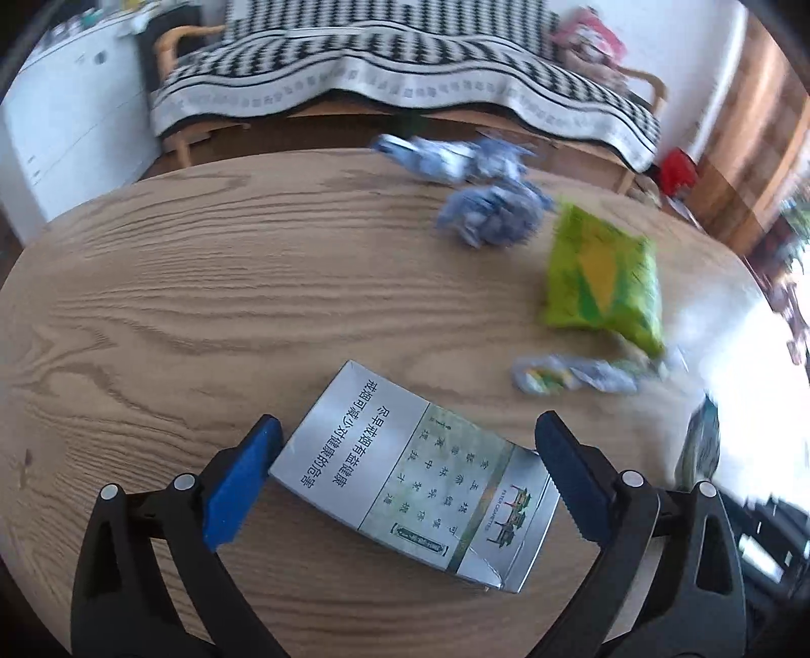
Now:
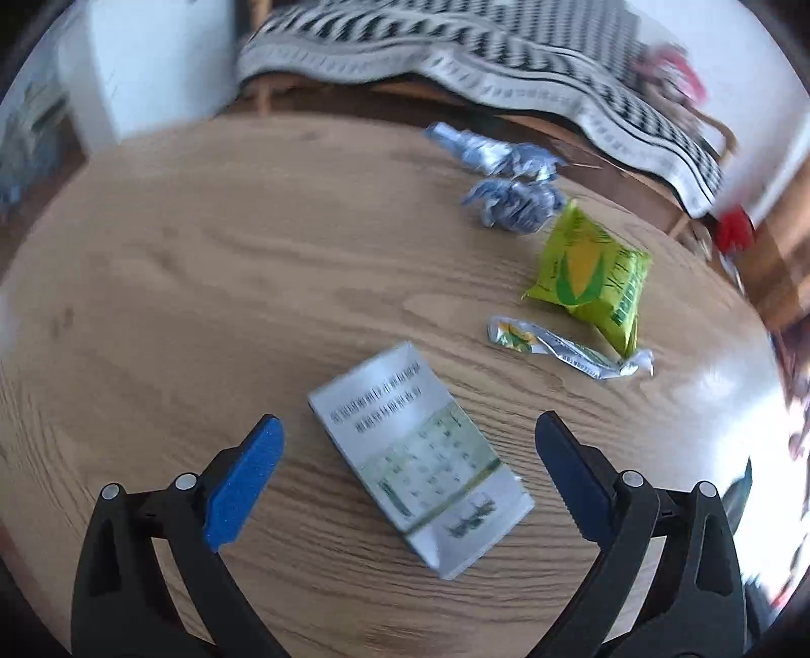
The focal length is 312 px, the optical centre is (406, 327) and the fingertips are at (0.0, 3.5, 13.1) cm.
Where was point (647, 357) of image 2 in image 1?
[679, 354]
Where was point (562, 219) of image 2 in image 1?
[560, 221]
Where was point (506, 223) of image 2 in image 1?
[490, 237]
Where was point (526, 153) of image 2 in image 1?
[490, 150]
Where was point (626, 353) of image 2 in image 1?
[657, 353]
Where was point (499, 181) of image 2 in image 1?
[473, 189]
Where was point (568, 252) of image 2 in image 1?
[581, 261]
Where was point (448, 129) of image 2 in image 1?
[395, 141]
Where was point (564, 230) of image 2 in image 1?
[567, 234]
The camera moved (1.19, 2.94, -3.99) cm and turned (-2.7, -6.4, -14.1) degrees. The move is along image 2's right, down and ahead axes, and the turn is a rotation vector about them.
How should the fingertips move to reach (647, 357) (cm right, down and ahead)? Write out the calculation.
Same point in image 1: (679, 354)
Lens distortion: too large to triangulate
Depth by eye ≈ 15.0 cm
Right of the camera ≈ 14.9 cm
Down from the camera ≈ 1.8 cm
Offset = (right, down, depth) − fingertips = (14.9, 1.8, 15.0) − (0.0, 3.5, 13.1) = (14.9, -1.7, 1.9) cm
Between the fingers? no
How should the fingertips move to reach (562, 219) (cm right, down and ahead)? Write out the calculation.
Same point in image 1: (560, 221)
Lens distortion: large, but it has little effect on this depth
With the camera's turn undone = (560, 221) rotated by (2.7, 6.4, 14.1) degrees = (634, 245)
Parallax in x = 634 − 562 = 72 px
Pixels from centre = 634 − 406 = 228 px
Depth = (focal length × move right − pixels from centre × move ahead) / parallax = (312 × 1.19 − 228 × (-3.99)) / 72 = (371.28 − (-909.72)) / 72 = 1281 / 72 = 17.8 cm
Right of the camera ≈ 10.3 cm
Down from the camera ≈ -7.1 cm
Offset = (right, down, depth) − fingertips = (10.3, -7.1, 17.8) − (0.0, 3.5, 13.1) = (10.3, -10.6, 4.7) cm
Between the fingers? no
